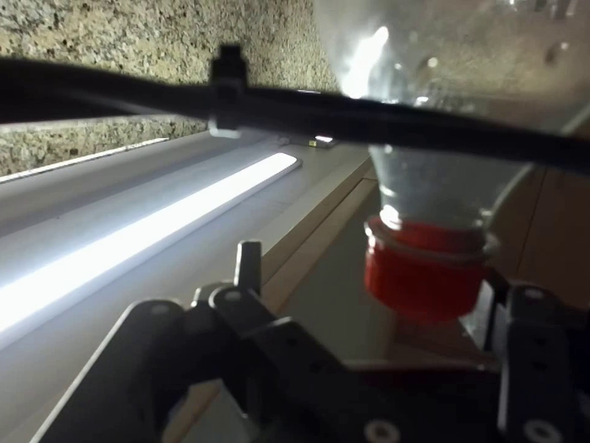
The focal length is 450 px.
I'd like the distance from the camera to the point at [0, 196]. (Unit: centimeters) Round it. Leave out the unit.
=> 39
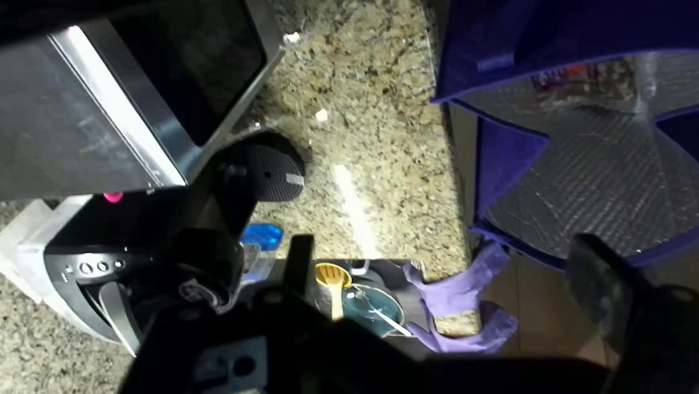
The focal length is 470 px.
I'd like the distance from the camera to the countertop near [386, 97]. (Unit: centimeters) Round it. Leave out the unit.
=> 64
